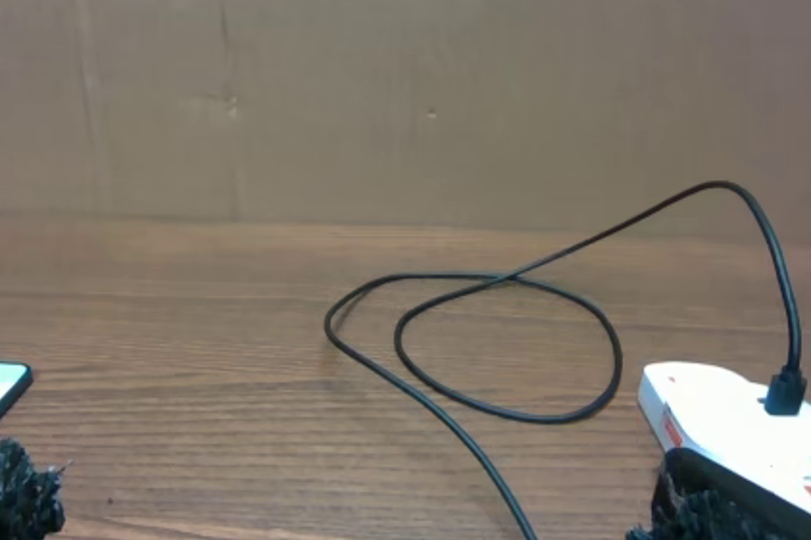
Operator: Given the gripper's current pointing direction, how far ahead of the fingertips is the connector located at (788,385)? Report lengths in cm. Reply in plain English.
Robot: The connector located at (788,385) is 16.7cm ahead.
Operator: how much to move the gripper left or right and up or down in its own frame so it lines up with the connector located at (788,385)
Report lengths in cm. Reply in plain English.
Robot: You'd move 20.3cm right and 10.7cm down.
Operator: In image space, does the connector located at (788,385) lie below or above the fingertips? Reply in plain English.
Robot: The connector located at (788,385) appears above the fingertips in the image.
